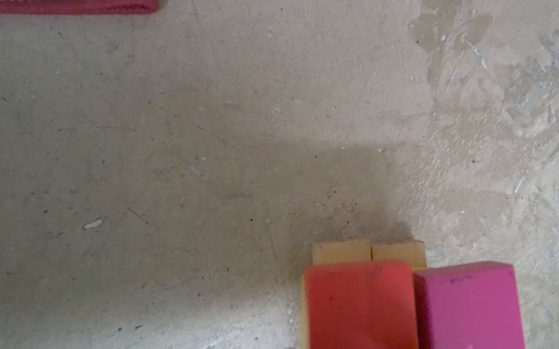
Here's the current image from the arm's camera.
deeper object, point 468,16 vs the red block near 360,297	Point 468,16
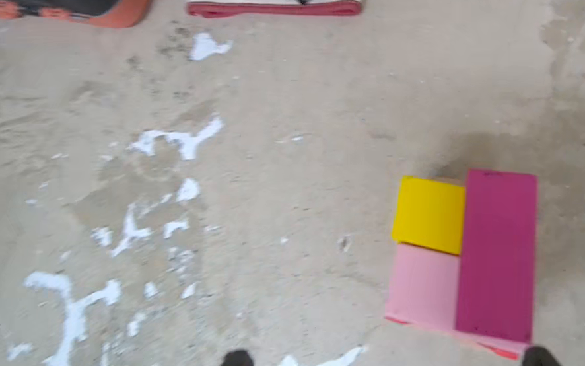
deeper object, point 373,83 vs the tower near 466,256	Point 373,83
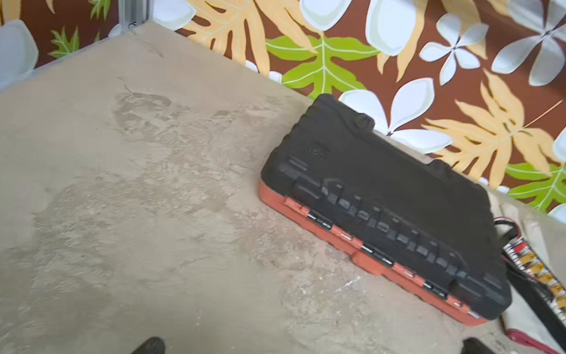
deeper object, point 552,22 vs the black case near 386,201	Point 552,22
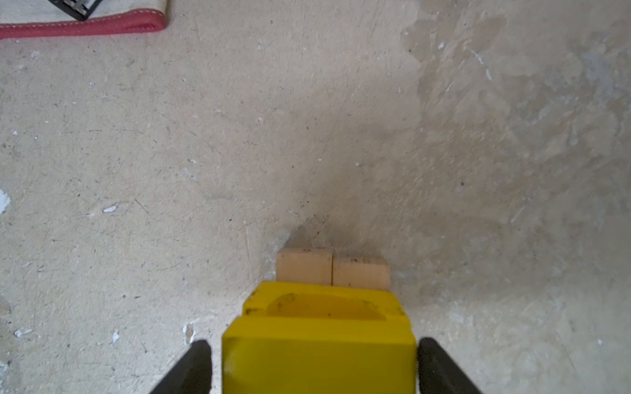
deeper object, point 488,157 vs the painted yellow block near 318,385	Point 488,157
